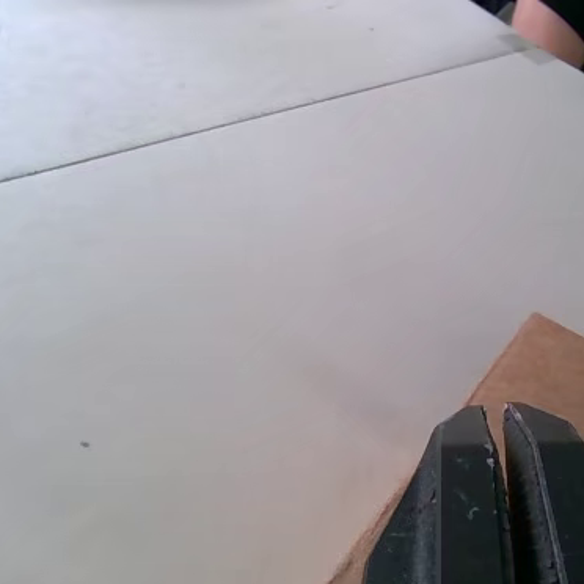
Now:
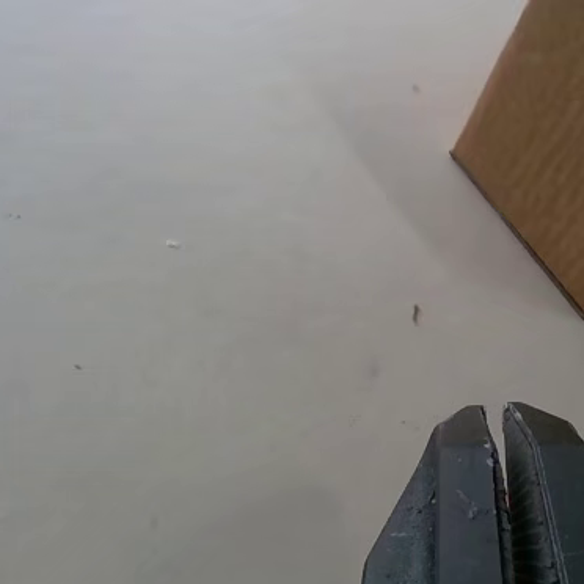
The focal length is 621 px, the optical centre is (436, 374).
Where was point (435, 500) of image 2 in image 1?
on the gripper
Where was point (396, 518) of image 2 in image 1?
on the gripper
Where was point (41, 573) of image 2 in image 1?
out of view
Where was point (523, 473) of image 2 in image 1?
on the gripper
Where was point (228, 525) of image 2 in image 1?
out of view
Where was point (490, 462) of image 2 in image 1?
on the gripper
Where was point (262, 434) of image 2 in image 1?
out of view
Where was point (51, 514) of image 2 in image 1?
out of view
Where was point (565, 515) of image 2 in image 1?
on the gripper
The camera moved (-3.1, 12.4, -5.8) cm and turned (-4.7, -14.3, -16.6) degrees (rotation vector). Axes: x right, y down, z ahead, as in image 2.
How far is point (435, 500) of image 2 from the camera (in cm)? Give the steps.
Same point in image 1: it moves with the camera, so can't triangulate
Depth by eye ≈ 7.2 cm
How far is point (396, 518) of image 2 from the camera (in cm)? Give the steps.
Same point in image 1: it moves with the camera, so can't triangulate
Depth by eye ≈ 7.3 cm
